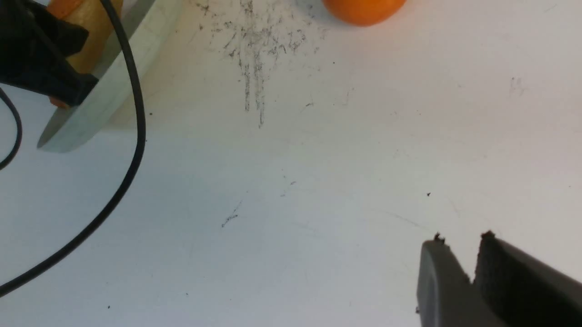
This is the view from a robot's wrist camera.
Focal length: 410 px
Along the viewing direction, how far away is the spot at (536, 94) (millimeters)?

307 mm

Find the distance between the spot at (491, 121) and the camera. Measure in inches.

12.2 in

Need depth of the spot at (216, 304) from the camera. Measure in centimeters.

33.3 cm

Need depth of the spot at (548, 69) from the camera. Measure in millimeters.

309 mm

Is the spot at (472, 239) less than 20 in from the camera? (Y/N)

Y

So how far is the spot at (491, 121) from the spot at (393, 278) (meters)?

0.138 m

